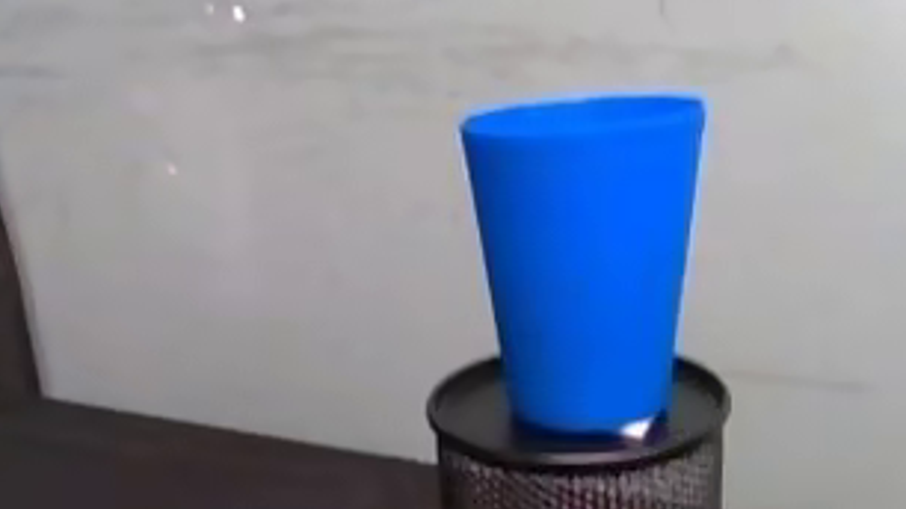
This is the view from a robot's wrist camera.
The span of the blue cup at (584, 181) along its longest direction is 9.7 centimetres.
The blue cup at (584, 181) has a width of 5.1 centimetres.
